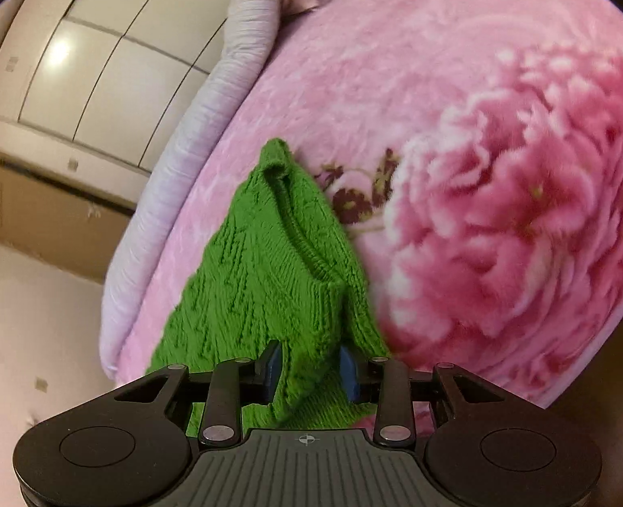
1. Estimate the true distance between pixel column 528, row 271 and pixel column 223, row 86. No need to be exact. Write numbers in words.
eighty-three centimetres
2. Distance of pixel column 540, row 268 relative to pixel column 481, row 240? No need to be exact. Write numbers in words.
four centimetres
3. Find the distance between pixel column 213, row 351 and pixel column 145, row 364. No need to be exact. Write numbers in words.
fifty-nine centimetres
